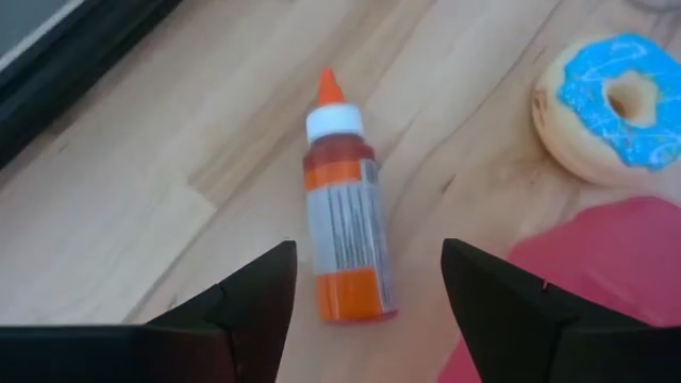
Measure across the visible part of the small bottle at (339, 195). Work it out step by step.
Physical size ≈ 3.0 cm
Opposite edges: (308, 199), (377, 191)
Size in pixels = sqrt((377 - 308)^2 + (199 - 191)^2) = 69 px
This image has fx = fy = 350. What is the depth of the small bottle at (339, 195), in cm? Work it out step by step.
Distance from the camera = focal length * physical size / size in pixels = 350 * 3.0 / 69 = 15.2 cm
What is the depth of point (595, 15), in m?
0.217
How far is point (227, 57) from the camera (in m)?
0.190
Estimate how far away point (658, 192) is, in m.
0.194
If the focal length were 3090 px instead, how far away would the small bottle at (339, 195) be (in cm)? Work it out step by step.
Distance from the camera = focal length * physical size / size in pixels = 3090 * 3.0 / 69 = 134.3 cm
